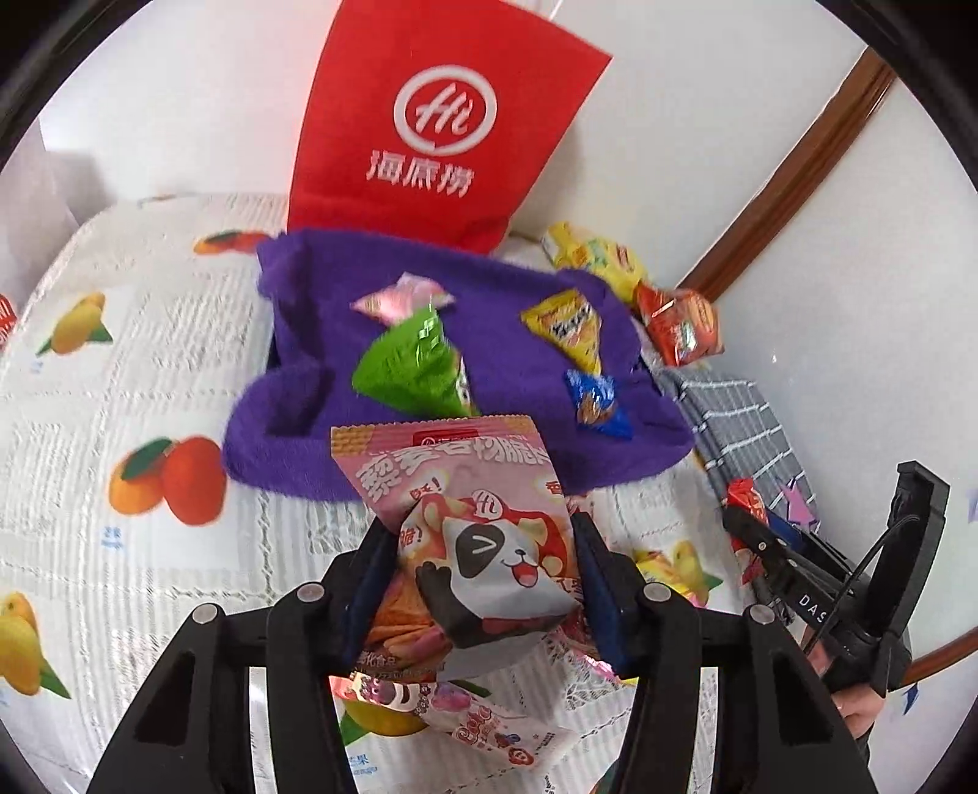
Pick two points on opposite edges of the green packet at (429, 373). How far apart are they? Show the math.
Real span ≈ 5.7 cm
Edges: (380, 401), (460, 356)
Span in the image = √((460 − 380)² + (401 − 356)²) = 92 px
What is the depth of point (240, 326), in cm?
22.3
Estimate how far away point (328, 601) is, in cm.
7.1
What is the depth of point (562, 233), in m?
0.44
